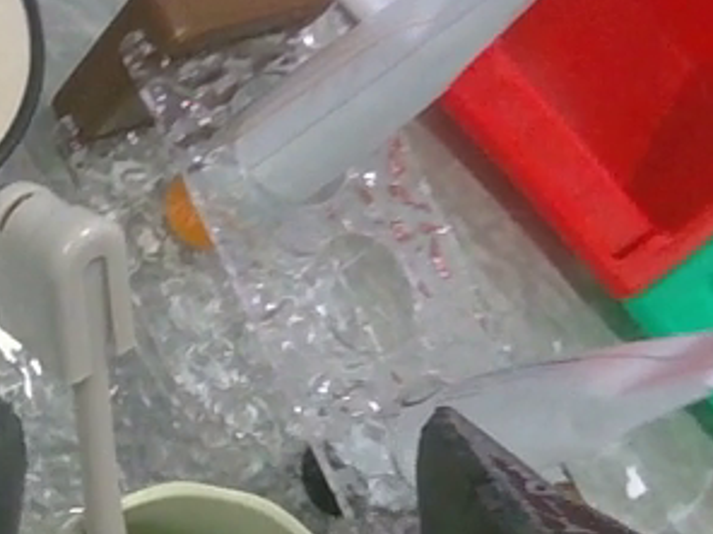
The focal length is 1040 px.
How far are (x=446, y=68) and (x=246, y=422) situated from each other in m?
0.14

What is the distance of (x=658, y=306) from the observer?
0.41 metres

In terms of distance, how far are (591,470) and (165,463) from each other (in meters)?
0.18

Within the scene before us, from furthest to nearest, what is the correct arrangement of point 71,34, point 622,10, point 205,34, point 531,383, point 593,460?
point 622,10 > point 593,460 > point 71,34 > point 205,34 > point 531,383

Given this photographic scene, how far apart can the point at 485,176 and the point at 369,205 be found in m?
0.13

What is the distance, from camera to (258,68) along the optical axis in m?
0.29

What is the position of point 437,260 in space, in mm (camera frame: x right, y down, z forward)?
(23, -2, 308)

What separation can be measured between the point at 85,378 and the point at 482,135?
250 mm

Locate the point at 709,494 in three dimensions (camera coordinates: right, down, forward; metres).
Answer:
(0.146, 0.096, 0.446)

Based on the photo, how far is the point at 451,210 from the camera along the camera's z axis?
0.41 meters

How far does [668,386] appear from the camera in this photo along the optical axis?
0.22 metres

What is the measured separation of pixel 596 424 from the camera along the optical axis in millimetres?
230

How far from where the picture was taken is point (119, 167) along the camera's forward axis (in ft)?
1.06

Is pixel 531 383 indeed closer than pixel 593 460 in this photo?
Yes

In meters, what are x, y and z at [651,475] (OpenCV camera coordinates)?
(0.118, 0.084, 0.429)

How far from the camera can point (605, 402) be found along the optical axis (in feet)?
0.74

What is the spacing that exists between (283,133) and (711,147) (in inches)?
9.23

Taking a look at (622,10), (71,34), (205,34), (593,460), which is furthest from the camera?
(622,10)

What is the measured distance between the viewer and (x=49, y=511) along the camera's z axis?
0.931ft

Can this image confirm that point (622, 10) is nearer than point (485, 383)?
No

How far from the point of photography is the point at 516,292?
0.42 metres

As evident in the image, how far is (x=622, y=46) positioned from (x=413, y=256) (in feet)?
0.79
